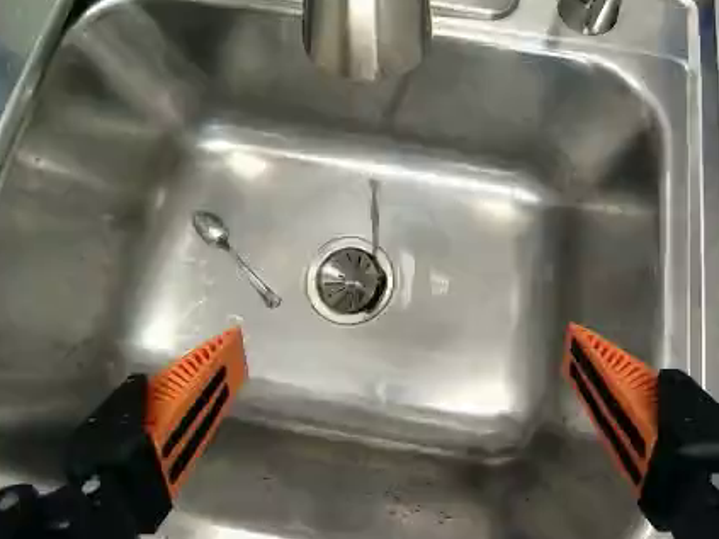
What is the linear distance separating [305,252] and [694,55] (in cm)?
46.2

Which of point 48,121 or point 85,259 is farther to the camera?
point 85,259

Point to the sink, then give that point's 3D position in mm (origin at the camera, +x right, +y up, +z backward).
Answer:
(471, 363), at (137, -113, -491)

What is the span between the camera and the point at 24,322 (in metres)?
0.40

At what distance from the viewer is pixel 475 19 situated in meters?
0.34

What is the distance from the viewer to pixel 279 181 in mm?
553

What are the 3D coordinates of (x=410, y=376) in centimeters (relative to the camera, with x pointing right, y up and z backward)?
(6.3, -12.9, -49.9)

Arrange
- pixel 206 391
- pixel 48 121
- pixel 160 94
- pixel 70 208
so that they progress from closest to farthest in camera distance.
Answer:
pixel 206 391, pixel 48 121, pixel 70 208, pixel 160 94

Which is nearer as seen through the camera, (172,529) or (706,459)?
(706,459)

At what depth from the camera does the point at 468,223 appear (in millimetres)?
522

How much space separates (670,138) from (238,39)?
0.41m

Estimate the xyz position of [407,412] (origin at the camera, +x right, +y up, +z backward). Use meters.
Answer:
(0.057, -0.166, -0.483)

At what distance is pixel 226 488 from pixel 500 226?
15.89 inches

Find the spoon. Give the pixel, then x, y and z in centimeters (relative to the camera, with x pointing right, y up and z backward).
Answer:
(237, 260), at (-15.6, 1.2, -54.5)

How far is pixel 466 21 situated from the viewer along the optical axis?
0.34m

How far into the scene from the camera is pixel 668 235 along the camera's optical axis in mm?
294

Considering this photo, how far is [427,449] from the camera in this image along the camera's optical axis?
45.4 cm

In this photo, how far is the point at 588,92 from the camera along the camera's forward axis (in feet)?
1.14

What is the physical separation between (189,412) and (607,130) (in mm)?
409
